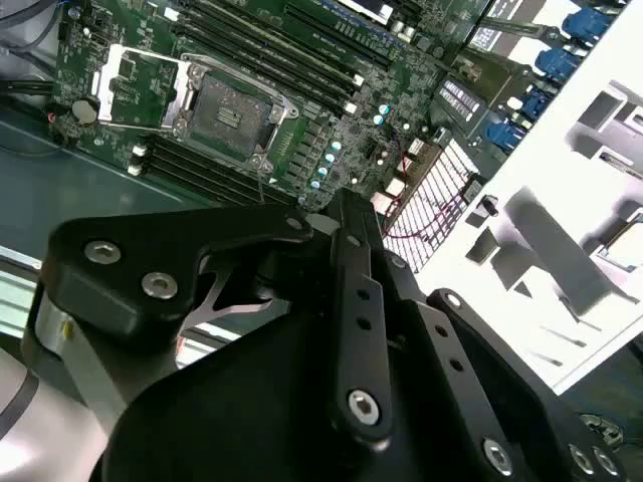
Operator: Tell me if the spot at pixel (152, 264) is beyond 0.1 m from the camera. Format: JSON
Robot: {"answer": false}
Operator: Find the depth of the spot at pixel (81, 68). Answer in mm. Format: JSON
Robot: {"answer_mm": 324}
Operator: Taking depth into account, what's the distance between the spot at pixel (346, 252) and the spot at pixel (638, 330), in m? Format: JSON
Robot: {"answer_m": 0.535}
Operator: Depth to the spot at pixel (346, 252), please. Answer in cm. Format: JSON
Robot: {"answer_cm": 11.2}
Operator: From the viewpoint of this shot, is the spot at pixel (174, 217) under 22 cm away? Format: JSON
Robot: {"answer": true}
